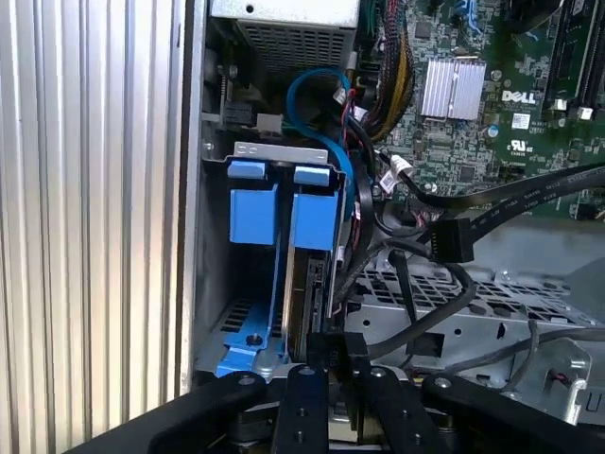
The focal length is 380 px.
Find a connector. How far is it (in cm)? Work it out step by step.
Pixel: (450, 234)
Endpoints: (449, 220), (453, 262)
Size in pixels = √((453 - 449)² + (262 - 220)²) = 42 px
Actual size ≈ 1.3 cm
Distance = focal length · actual size / size in pixels = 380 · 1.3 / 42 = 11.8 cm
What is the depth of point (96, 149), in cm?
33.5
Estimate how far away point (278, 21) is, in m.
0.155
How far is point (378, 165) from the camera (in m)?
0.243
